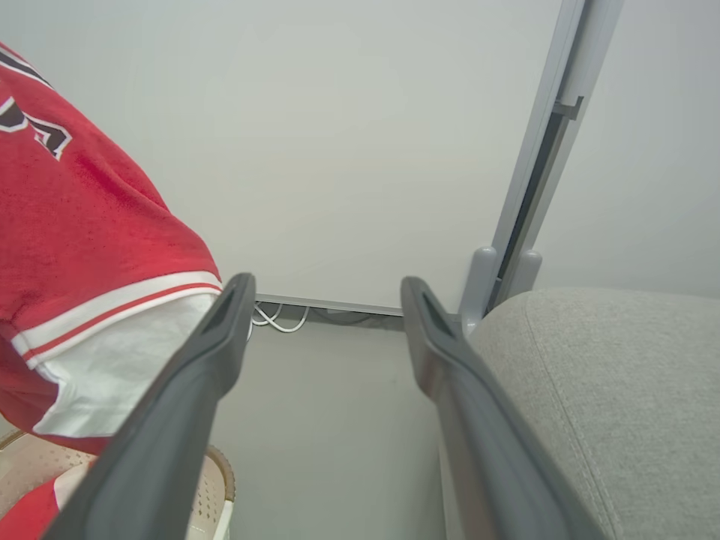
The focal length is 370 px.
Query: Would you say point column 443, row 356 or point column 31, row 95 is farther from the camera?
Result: Of the two, point column 443, row 356 and point column 31, row 95, the farther is point column 31, row 95.
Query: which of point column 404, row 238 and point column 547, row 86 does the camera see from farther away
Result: Depth comparison of point column 404, row 238 and point column 547, row 86: the farther is point column 404, row 238.
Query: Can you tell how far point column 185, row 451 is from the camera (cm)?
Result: Relative to the camera, point column 185, row 451 sits at a depth of 6.4 centimetres.
